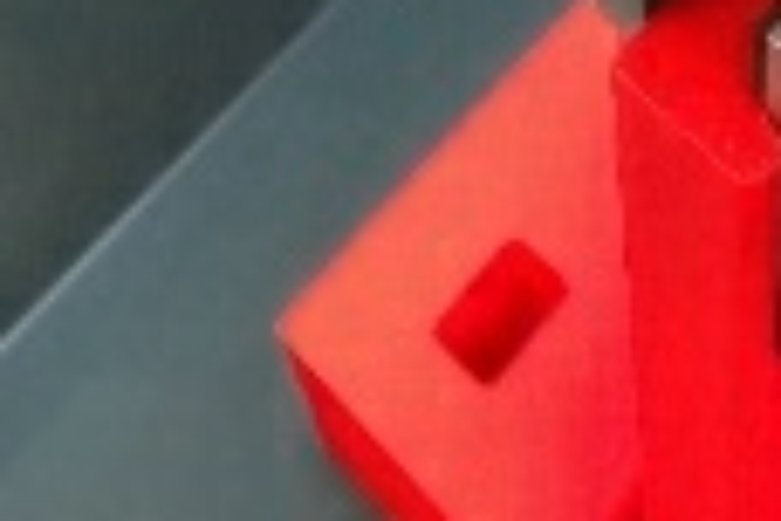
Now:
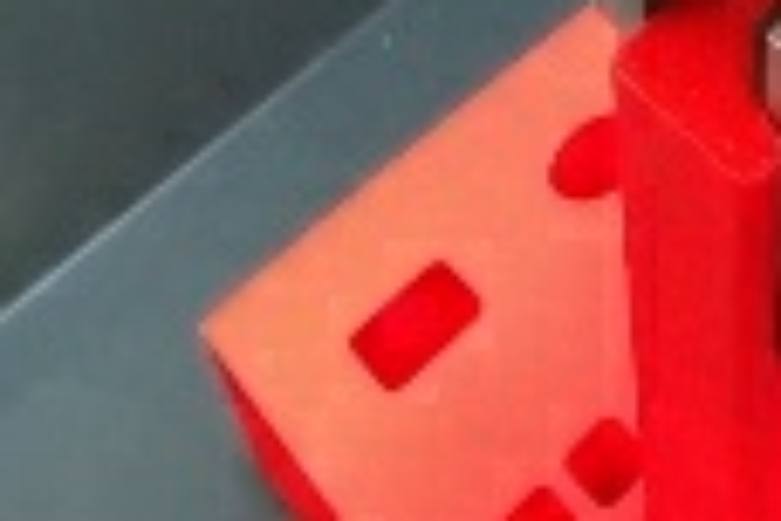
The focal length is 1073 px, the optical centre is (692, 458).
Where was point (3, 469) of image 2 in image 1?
[61, 477]
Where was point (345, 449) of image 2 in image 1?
[447, 449]
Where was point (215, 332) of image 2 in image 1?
[291, 330]
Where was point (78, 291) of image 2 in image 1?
[110, 278]
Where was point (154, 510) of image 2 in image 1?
[226, 508]
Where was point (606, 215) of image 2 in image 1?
hidden
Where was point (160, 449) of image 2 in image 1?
[223, 442]
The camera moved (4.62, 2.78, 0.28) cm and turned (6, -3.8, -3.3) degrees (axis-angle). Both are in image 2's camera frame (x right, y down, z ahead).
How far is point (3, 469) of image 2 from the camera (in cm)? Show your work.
Match in image 1: (61, 477)
Lens distortion: small, but non-square pixels can throw off triangulation
Depth ≈ 35.3 cm
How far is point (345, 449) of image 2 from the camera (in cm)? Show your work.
Match in image 1: (447, 449)
Lens distortion: small
Corrected for the turn = (447, 449) rotated by (-6, 3.8, 3.3) degrees = (518, 549)
Disparity in x = 518 - 345 = 173 px
Pixels from centre = 518 - 692 = -174 px
Depth = (focal length × move right - pixels from centre × move ahead) / disparity = (1073 × 4.62 - (-174) × 0.28) / 173 = (4957.26 - (-48.72)) / 173 = 5005.98 / 173 = 28.9 cm
